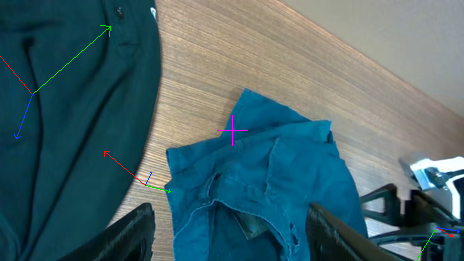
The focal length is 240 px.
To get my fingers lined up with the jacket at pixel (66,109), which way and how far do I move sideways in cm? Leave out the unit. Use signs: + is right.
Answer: -15.7
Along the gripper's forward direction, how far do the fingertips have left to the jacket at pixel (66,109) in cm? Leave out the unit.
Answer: 13.6
